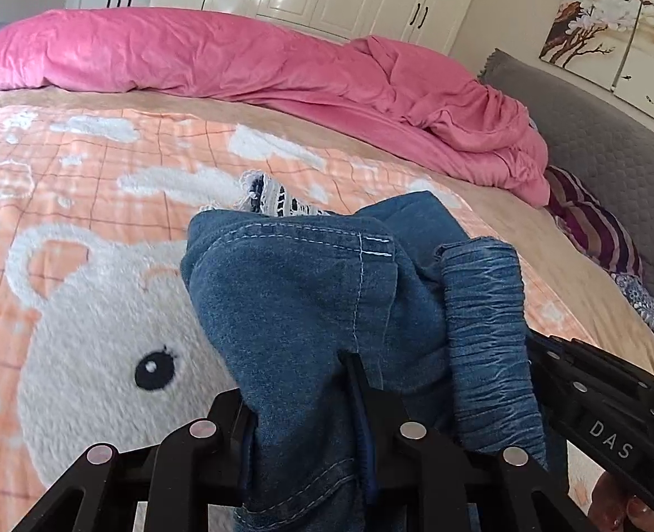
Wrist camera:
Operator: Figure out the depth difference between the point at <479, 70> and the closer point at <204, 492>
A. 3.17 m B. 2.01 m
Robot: B
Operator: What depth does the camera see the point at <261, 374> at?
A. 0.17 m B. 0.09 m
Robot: B
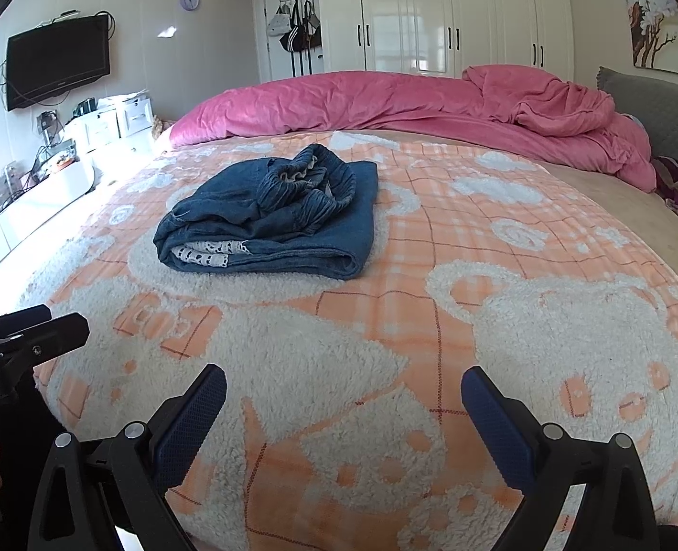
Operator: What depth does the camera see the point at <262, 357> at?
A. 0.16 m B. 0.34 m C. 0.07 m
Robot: A
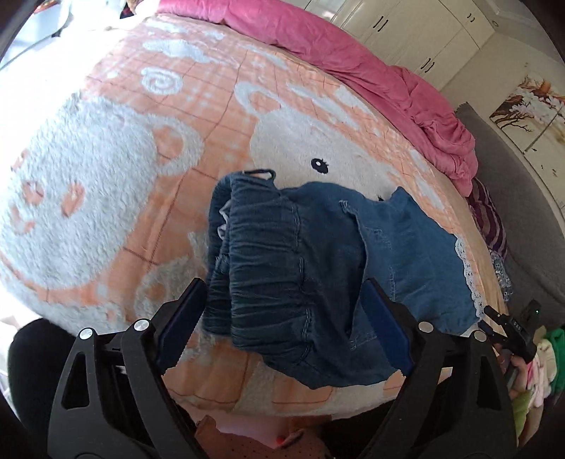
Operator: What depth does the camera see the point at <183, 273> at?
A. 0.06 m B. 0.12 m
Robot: B
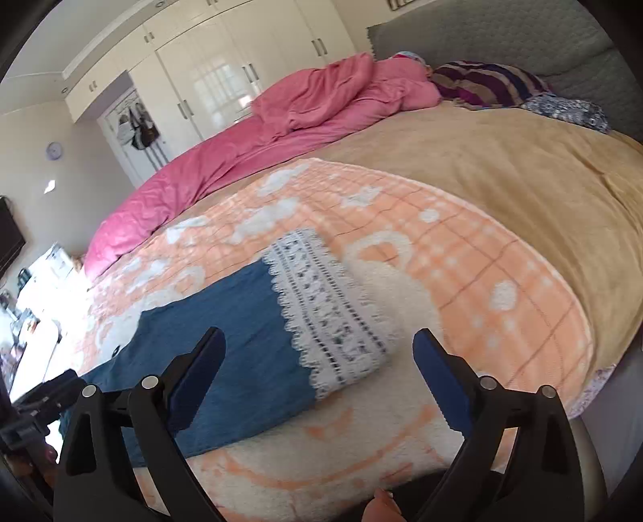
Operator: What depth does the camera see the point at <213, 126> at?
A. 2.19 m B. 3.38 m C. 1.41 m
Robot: A
